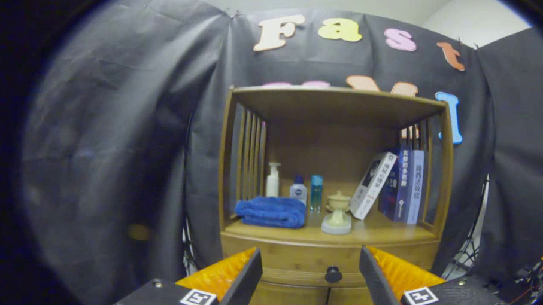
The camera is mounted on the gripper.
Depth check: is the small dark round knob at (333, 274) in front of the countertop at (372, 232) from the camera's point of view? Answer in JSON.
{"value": true}
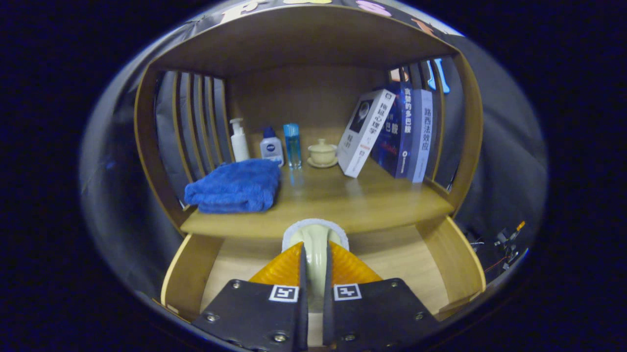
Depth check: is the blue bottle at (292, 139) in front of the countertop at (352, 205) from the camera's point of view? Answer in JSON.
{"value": false}
